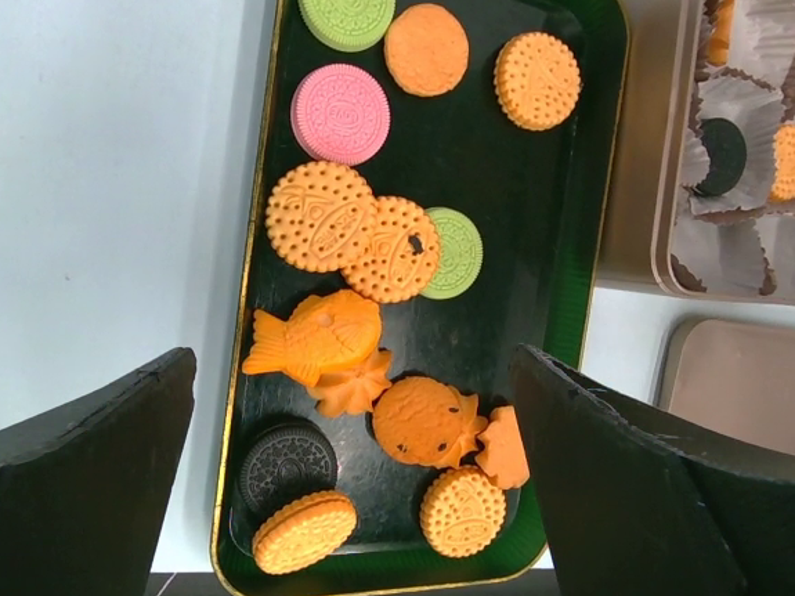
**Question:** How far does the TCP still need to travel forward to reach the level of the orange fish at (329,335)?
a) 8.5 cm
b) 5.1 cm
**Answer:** b

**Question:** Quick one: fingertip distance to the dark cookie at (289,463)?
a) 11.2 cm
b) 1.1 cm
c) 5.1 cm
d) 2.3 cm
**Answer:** a

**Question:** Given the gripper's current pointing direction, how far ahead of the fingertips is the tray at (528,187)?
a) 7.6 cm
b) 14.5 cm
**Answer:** b

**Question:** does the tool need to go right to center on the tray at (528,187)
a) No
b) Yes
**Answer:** b

